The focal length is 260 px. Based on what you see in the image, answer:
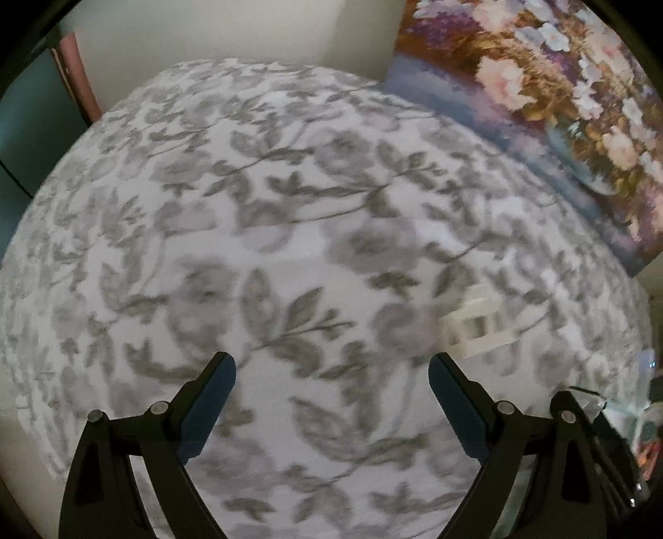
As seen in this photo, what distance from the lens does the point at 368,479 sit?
0.134 m

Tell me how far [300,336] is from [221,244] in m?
0.090

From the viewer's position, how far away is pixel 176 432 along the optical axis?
5.8 centimetres

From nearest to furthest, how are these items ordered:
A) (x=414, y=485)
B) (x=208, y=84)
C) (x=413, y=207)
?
(x=414, y=485), (x=413, y=207), (x=208, y=84)

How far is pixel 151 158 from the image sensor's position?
21.3 cm

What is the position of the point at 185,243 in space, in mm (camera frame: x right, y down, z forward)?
(-115, -33, 178)

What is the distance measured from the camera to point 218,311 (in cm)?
16.5

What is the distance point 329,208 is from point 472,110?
26.4 centimetres

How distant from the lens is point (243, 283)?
0.172 m

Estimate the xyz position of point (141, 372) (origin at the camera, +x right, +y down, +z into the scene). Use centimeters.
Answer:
(-14.1, 6.5, 14.4)

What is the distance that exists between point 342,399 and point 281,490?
0.261ft

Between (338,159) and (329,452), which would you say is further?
(338,159)

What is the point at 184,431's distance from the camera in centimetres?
6.0

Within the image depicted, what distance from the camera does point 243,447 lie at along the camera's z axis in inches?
5.35

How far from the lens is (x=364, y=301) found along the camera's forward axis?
17.6 cm

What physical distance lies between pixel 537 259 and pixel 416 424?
0.679 ft

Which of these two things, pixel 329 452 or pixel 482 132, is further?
pixel 482 132
